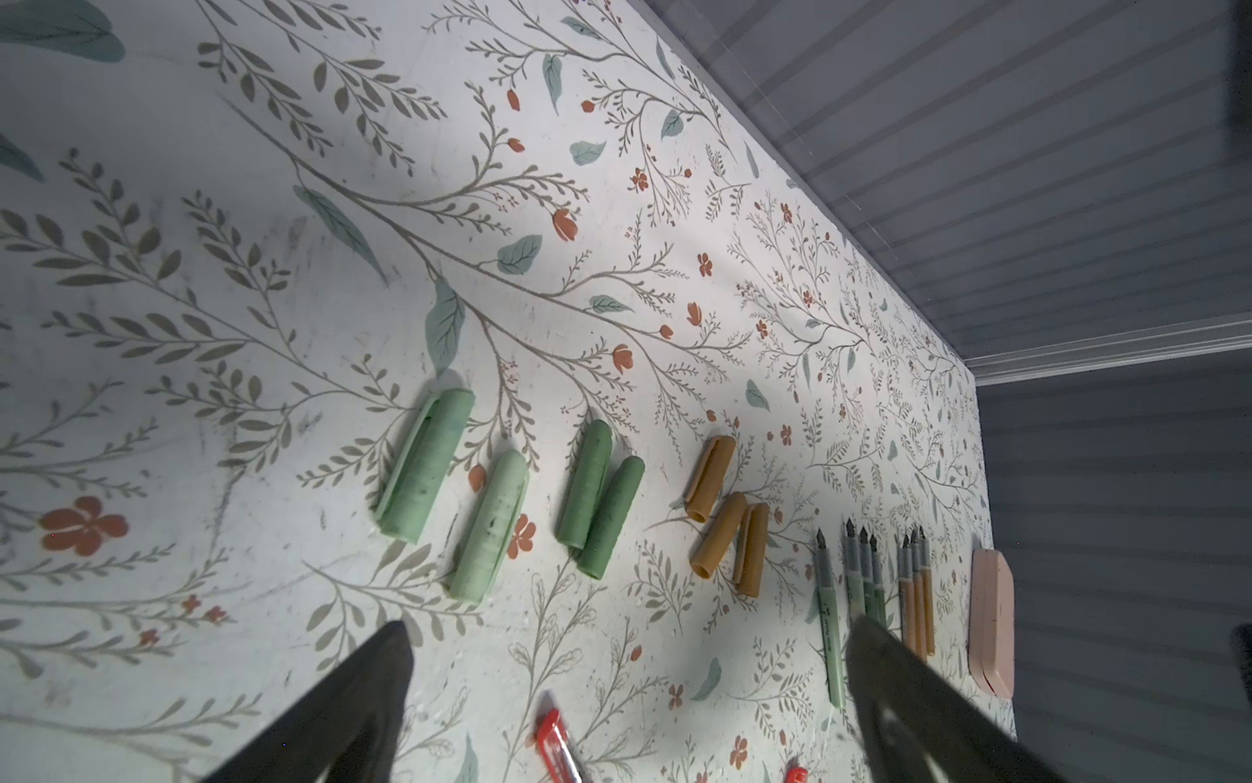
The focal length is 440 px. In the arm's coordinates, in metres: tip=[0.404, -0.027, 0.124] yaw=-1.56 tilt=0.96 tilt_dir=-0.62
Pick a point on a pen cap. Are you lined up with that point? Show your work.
Pen cap: at (715, 460)
Going straight down, the gripper lands at: (462, 586)
Gap right in the picture ≈ 0.153 m
Gap up in the picture ≈ 0.053 m
Picture right, in the arm's axes = (cos(yaw), sin(yaw)) = (cos(-1.56), sin(-1.56)) = (0.011, -1.000)
Picture up, in the arm's axes = (-sin(yaw), cos(yaw)) = (1.000, 0.011)
Move = gap right × picture right + gap up × picture up = 0.153 × (0.011, -1.000) + 0.053 × (1.000, 0.011) = (0.055, -0.152) m
New position = tip + move = (0.404, -0.027) + (0.055, -0.152) = (0.459, -0.179) m
Distance to move = √(0.055² + (-0.152)²) = 0.162 m
Lined up (within 0.02 m)? 0.162 ≥ 0.02, so no
